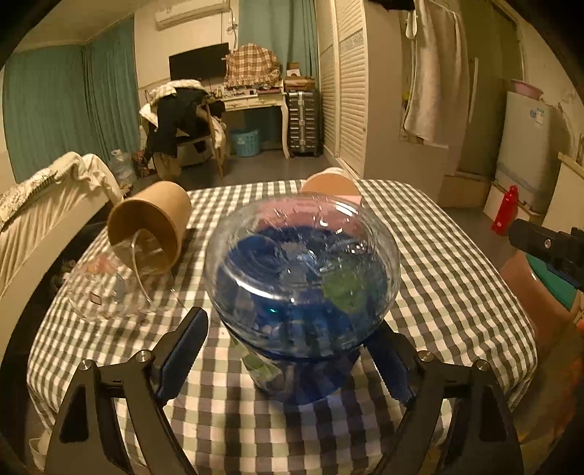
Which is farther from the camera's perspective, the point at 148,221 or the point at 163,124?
the point at 163,124

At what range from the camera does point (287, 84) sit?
1761 millimetres

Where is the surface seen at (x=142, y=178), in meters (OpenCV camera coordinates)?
(-1.663, -0.838, 2.170)

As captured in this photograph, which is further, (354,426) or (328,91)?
(328,91)

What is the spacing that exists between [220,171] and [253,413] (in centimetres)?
197.5

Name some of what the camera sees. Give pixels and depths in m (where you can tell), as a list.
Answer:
- brown paper cup (153, 223): 0.206 m
- clear glass cup (110, 289)
- clear plastic cup (303, 263)
- bed (44, 219)

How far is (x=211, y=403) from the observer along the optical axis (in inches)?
4.60

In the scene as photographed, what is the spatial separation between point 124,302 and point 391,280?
0.178m

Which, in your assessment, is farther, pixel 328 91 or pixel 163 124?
pixel 328 91

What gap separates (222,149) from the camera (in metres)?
1.823

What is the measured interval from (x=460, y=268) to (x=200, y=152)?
7.780 feet

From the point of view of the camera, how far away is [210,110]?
149.2 cm

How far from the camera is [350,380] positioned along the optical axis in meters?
0.128

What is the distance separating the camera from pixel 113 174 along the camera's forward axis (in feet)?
6.222

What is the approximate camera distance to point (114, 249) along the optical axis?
145mm

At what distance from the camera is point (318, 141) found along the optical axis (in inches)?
82.30

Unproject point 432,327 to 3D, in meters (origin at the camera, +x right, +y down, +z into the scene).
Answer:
(0.124, 0.066, 0.150)

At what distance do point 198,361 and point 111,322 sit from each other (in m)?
0.108
